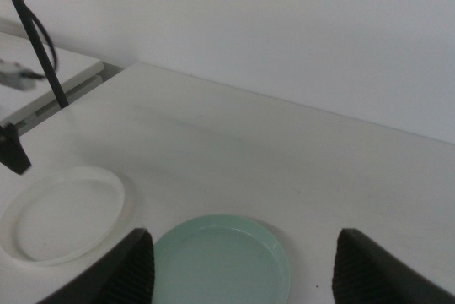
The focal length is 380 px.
Q: Along the tool's pointing axis, how far past the tip is the mint green bowl at column 216, row 262 (cm)?
A: 32 cm
Q: How far laterally do the gripper fingers have to travel to be aligned with the mint green bowl at column 216, row 262 (cm)?
A: left 2 cm
Q: In the wrist image, what vertical offset does the mint green bowl at column 216, row 262 have from the end effector's pointing axis (cm)?
A: down 23 cm
